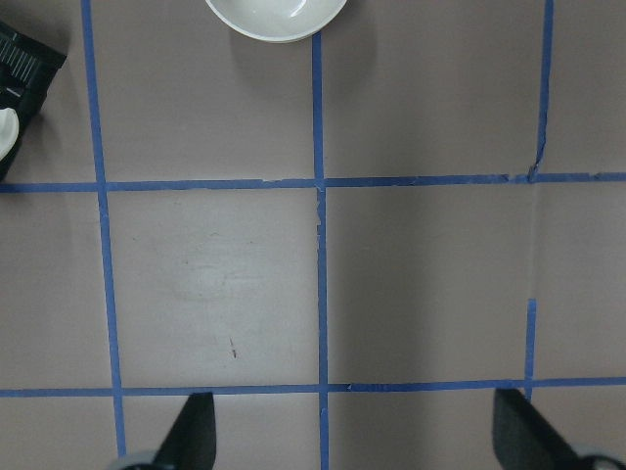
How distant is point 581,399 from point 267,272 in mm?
398

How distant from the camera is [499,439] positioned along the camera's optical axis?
0.140 metres

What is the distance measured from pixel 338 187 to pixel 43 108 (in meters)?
0.326

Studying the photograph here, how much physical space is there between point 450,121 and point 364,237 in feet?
0.507

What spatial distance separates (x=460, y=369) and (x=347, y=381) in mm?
131

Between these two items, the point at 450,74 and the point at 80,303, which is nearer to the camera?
the point at 450,74

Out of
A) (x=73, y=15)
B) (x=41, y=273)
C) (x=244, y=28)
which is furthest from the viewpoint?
(x=41, y=273)

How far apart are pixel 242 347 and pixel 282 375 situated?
0.188 ft

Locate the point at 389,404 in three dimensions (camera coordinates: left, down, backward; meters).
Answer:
(-0.085, 0.200, -0.530)

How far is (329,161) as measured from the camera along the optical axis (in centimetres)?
49.1

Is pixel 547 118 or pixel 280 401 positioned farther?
pixel 280 401

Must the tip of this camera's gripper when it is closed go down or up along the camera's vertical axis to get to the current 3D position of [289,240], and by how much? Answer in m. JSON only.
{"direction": "up", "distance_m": 0.052}

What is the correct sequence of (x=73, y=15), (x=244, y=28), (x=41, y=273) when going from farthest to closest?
(x=41, y=273) > (x=73, y=15) > (x=244, y=28)

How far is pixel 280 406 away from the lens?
1.736ft

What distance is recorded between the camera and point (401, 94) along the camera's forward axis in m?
0.481

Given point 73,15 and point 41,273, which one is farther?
point 41,273

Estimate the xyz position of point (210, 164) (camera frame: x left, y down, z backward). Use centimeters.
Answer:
(11.5, -7.5, -49.0)

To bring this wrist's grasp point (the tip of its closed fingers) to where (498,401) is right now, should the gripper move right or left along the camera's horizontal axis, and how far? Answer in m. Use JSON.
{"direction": "right", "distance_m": 0.044}

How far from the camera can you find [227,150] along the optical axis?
488 millimetres

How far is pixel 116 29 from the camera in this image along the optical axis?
1.543ft

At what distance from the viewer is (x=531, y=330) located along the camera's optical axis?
518 mm

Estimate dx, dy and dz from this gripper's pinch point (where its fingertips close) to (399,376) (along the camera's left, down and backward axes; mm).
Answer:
(-84, 107, -365)

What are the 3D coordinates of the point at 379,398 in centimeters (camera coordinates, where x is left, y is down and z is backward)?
(-7.2, 19.1, -52.9)

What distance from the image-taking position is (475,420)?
0.534 metres

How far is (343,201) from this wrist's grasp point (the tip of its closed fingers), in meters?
0.350

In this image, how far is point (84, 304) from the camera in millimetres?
510

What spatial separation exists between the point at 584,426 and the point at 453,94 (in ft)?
1.374
